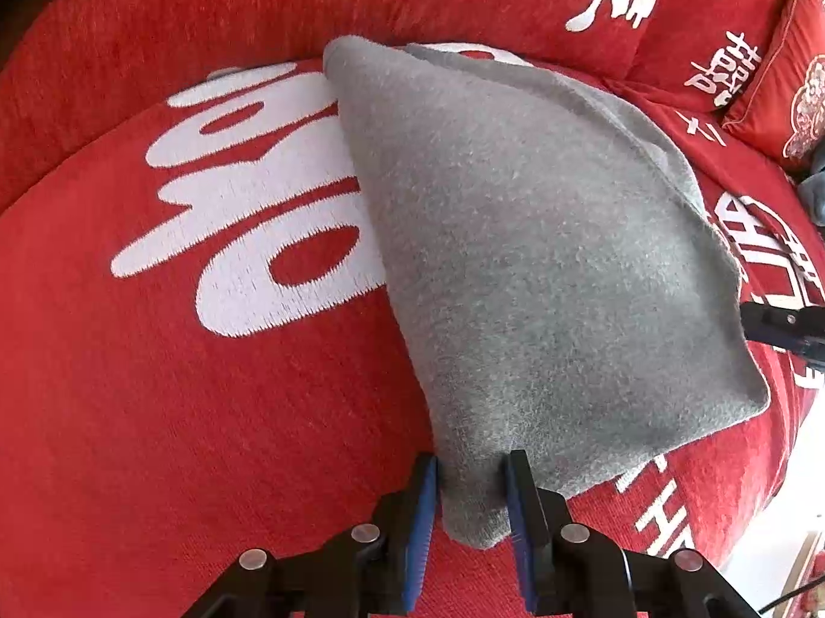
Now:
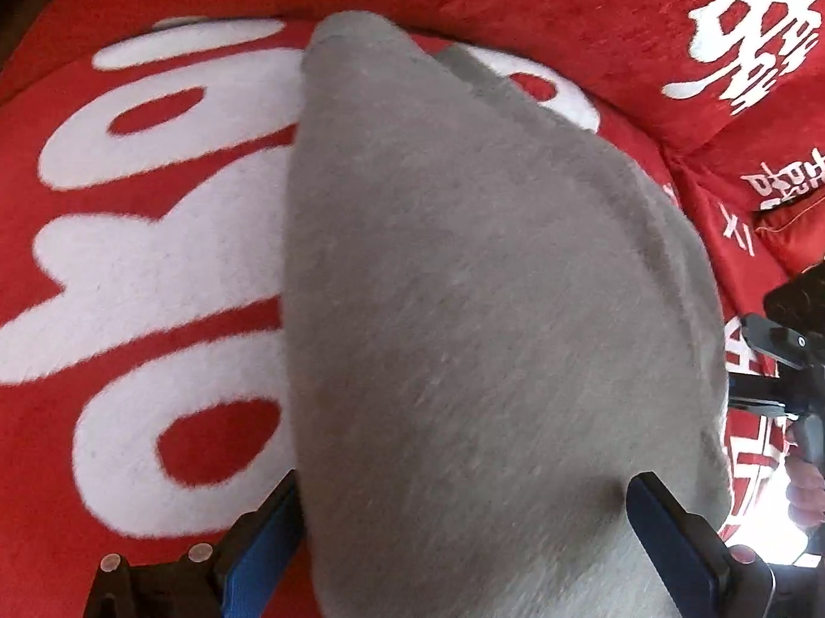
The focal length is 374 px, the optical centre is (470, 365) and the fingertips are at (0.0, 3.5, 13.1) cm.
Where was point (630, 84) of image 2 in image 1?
[542, 33]
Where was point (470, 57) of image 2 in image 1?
[426, 48]
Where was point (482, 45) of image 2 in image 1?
[431, 42]
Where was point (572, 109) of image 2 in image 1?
[510, 64]
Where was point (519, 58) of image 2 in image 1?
[458, 43]
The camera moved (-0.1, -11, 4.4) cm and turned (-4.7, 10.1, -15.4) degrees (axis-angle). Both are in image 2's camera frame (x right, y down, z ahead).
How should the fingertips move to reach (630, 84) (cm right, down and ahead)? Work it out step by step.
Same point in image 1: (542, 33)
Lens distortion: too large to triangulate
Estimated depth: about 18.6 cm
Right of the camera: about 11.0 cm
Down from the camera: about -19.4 cm
From the fingertips = (right, down, depth) - fingertips = (11.0, -19.4, 18.6) - (0.0, 3.5, 13.1) = (11.0, -22.9, 5.5) cm
Between the fingers? no
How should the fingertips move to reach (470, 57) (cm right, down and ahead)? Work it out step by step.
Same point in image 1: (426, 48)
Lens distortion: too large to triangulate
Estimated depth: about 13.4 cm
Right of the camera: about 0.0 cm
Down from the camera: about -14.7 cm
From the fingertips = (right, down, depth) - fingertips = (0.0, -14.7, 13.4) - (0.0, 3.5, 13.1) = (0.0, -18.2, 0.3) cm
Between the fingers? no
